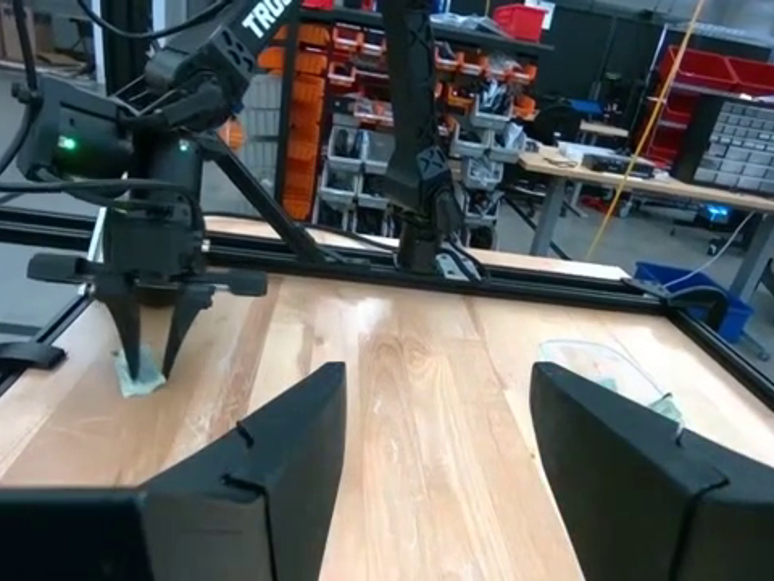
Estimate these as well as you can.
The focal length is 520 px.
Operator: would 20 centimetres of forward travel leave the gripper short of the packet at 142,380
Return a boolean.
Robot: true
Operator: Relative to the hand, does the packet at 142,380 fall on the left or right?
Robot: left
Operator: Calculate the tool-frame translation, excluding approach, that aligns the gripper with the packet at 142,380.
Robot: left 21.5 centimetres; down 16.5 centimetres
